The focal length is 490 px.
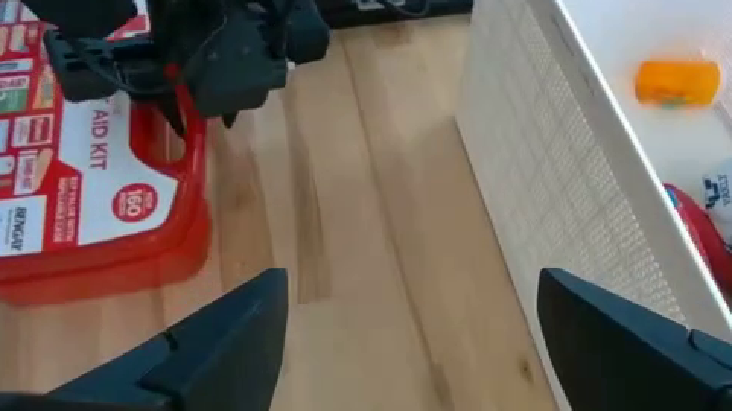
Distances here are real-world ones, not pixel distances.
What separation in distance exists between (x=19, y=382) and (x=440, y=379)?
0.298 metres

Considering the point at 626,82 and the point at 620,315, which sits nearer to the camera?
the point at 620,315

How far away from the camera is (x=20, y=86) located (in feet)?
1.175

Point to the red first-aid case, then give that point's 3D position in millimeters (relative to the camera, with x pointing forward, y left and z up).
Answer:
(64,168), at (331, 199, 25)

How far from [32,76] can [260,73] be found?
7.73 inches

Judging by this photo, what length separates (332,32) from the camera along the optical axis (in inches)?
19.59

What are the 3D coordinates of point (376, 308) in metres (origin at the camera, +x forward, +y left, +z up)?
(0.379, -0.009, -0.079)

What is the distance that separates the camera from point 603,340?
8.0cm

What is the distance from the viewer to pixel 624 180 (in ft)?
0.754

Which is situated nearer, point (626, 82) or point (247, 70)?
point (247, 70)

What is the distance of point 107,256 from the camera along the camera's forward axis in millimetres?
317

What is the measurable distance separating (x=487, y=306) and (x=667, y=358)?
324 millimetres

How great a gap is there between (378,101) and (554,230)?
0.222 m

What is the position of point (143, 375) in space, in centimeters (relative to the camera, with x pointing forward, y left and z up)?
(6.2, 2.8, -2.1)

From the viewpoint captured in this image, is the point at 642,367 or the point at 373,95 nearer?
the point at 642,367

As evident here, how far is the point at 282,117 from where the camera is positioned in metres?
0.452

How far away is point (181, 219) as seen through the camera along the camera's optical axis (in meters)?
0.325

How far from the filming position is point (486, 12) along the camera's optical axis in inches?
13.51
